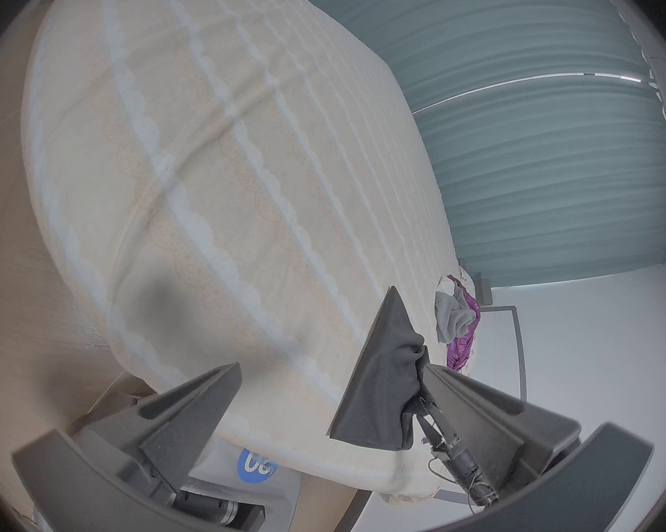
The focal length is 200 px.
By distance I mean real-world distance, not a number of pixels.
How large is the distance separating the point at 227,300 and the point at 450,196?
174.5 centimetres

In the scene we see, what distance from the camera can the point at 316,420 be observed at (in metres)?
0.165

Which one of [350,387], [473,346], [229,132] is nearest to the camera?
[229,132]

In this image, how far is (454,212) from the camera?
1483mm

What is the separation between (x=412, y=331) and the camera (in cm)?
32.0

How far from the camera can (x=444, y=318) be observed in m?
0.563

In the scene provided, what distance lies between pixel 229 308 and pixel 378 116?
0.531 m

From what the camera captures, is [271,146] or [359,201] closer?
[271,146]

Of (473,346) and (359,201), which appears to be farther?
(473,346)

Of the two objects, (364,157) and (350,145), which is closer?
(350,145)

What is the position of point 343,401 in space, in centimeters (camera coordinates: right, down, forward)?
(1.2, 15.4, 19.8)

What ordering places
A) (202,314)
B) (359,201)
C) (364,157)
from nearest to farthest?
1. (202,314)
2. (359,201)
3. (364,157)

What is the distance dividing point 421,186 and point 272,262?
691mm

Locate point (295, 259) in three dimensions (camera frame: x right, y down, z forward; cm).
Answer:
(-3.4, -0.6, 17.6)

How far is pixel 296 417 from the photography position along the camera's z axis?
149 mm

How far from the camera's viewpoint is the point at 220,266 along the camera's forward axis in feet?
0.405

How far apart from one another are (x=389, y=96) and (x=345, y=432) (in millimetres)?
973

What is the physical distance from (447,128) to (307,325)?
64.83 inches

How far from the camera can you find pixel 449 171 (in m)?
1.310

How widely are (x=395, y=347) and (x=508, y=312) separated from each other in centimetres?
173.2

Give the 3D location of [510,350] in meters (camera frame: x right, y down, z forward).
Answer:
(1.285, 0.596, 1.068)

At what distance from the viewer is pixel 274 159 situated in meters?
0.170

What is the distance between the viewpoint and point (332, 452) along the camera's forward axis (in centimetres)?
17.4
